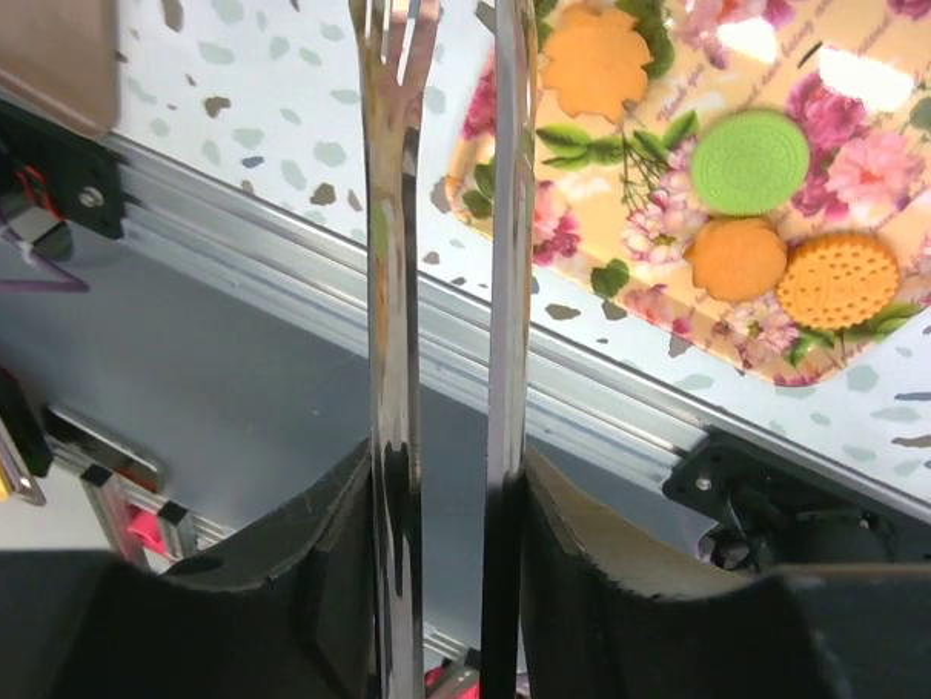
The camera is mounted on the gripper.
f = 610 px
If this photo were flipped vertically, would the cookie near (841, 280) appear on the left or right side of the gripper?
Right.
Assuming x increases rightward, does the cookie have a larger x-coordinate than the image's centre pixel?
Yes.
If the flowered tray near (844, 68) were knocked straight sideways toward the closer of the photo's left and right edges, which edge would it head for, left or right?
Right.
